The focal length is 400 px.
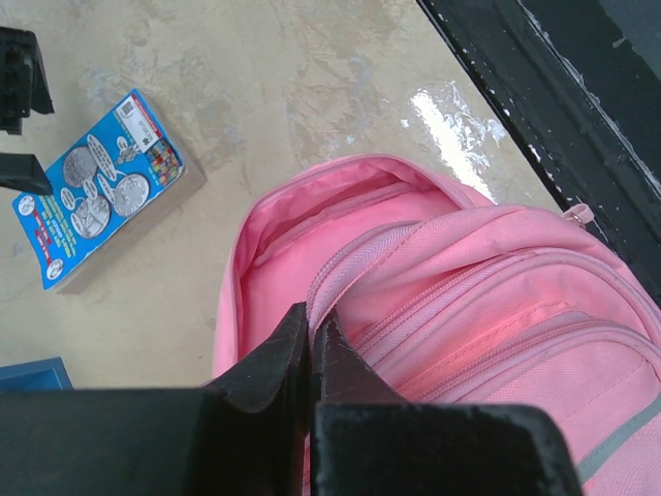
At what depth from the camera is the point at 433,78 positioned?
377mm

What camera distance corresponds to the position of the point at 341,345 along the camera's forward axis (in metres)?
0.104

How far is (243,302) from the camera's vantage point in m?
0.354

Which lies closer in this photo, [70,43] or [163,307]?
[163,307]

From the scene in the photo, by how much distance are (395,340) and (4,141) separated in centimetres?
57.6

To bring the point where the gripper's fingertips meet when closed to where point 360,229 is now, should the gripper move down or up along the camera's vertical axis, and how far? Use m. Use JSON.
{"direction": "up", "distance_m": 0.042}

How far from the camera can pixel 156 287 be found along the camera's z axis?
0.421 metres

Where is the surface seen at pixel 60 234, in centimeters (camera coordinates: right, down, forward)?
(-29.5, -1.8, 42.4)

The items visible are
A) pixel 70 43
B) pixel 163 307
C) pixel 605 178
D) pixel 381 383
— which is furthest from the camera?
pixel 70 43

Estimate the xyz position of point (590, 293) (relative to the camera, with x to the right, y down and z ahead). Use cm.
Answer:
(10.6, 1.8, 16.7)

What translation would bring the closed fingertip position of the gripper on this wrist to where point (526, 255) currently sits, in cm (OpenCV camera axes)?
(8.1, -2.3, 0.7)

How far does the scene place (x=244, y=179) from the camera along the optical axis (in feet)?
1.347

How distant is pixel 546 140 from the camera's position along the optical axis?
0.345 metres

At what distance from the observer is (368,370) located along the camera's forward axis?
8.9 cm

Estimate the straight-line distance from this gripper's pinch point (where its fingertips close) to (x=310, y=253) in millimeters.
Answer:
204

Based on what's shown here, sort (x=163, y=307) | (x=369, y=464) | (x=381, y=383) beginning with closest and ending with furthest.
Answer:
(x=369, y=464) → (x=381, y=383) → (x=163, y=307)

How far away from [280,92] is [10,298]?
0.391 m

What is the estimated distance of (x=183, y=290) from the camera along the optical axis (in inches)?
16.27

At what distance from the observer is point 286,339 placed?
0.107m

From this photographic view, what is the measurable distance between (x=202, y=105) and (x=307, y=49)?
126 mm

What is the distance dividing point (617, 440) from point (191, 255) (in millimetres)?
374

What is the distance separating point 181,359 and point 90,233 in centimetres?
16.2

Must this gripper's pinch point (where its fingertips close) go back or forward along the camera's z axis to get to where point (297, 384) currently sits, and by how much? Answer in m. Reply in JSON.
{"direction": "back", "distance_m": 0.065}

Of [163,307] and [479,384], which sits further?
[163,307]

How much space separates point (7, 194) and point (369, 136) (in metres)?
0.439

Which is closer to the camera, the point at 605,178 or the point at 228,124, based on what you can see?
the point at 605,178

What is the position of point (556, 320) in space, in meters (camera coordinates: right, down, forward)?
(0.086, 0.027, 0.157)
